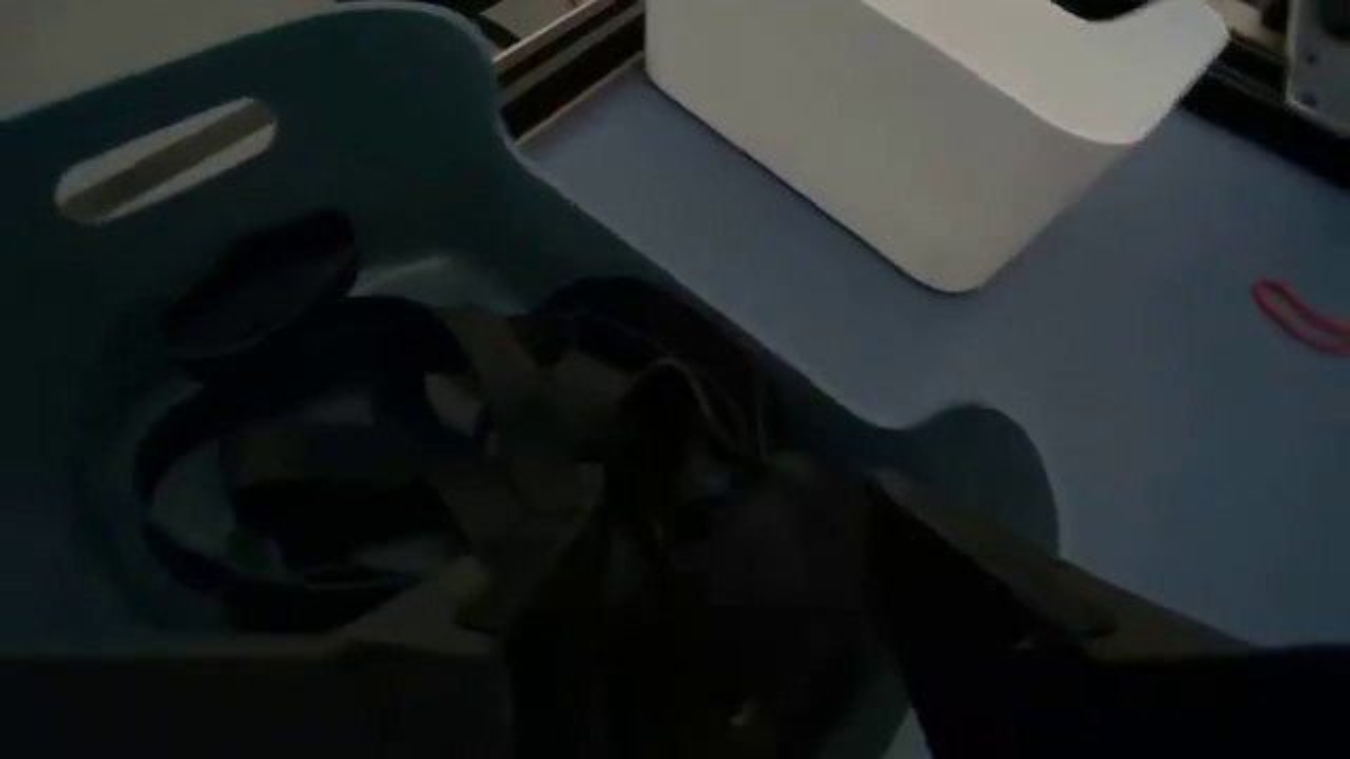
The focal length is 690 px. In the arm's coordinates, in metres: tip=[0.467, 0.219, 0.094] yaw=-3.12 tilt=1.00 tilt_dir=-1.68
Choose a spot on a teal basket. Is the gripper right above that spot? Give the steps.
Teal basket: pixel (412, 138)
Spot straight below the gripper: (695, 587)
Gap right in the picture ~ -0.080 m
Gap up in the picture ~ 0.118 m
Picture right, in the arm's axes = (cos(yaw), sin(yaw)) = (cos(-3.12), sin(-3.12)) = (-1.000, -0.022)
Picture up, in the arm's axes = (-sin(yaw), cos(yaw)) = (0.022, -1.000)
Move = gap right * picture right + gap up * picture up = -0.080 * (-1.000, -0.022) + 0.118 * (0.022, -1.000) = (0.083, -0.116) m
New position = tip + move = (0.467, 0.219) + (0.083, -0.116) = (0.550, 0.103) m
Length of the move = sqrt(0.083**2 + (-0.116)**2) = 0.143 m
Lined up (within 0.02 m)? 0.143 >= 0.02, so no
